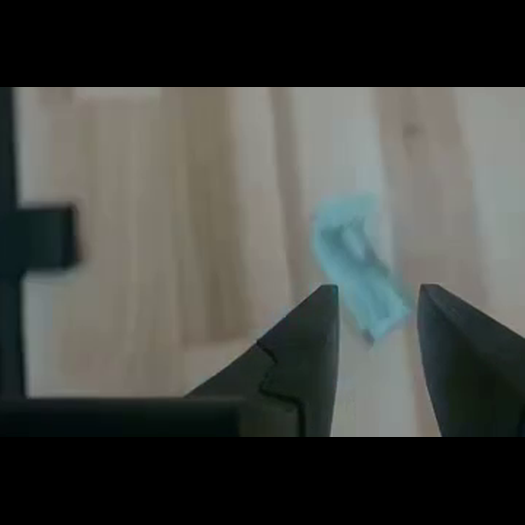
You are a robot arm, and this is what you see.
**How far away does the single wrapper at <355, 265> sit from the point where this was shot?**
7.3 inches

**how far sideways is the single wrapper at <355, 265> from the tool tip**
left by 0.1 inches

